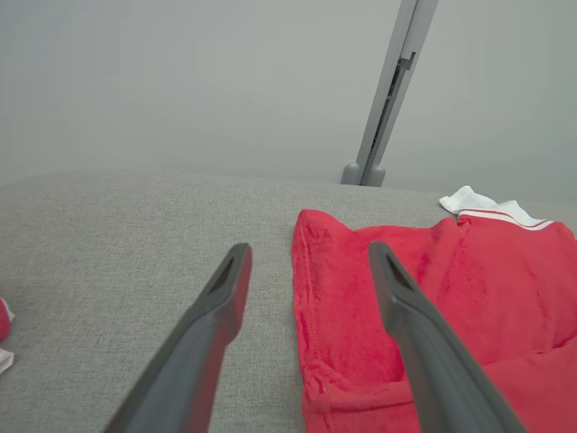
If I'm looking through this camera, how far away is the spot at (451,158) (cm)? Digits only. 72.9
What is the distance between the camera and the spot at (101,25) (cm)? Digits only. 54.3
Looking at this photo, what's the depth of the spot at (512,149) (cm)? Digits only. 71.3
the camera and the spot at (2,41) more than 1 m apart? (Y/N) N
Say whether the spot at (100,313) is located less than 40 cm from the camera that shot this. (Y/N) Y
